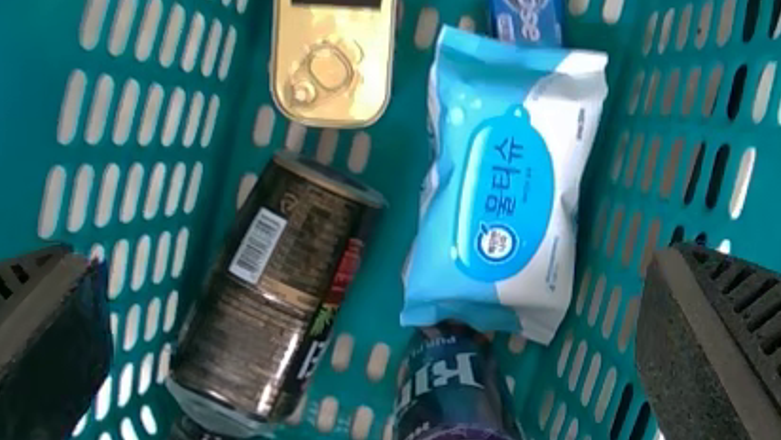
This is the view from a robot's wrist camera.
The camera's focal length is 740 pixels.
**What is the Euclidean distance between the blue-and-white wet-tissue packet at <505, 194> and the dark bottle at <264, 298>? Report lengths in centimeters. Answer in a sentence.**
The blue-and-white wet-tissue packet at <505, 194> and the dark bottle at <264, 298> sit about 12 cm from each other.

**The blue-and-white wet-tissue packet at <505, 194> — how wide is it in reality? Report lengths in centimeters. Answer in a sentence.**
The real-world width of the blue-and-white wet-tissue packet at <505, 194> is close to 7 cm.

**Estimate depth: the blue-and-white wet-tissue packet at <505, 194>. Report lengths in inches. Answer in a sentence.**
The range from the camera to the blue-and-white wet-tissue packet at <505, 194> is 13 in.

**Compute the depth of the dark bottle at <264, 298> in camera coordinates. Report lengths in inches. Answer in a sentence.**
The estimated depth of the dark bottle at <264, 298> from the camera is 13 in.

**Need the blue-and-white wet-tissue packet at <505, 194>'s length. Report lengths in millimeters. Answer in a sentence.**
The maximum extent of the blue-and-white wet-tissue packet at <505, 194> is roughly 144 mm.

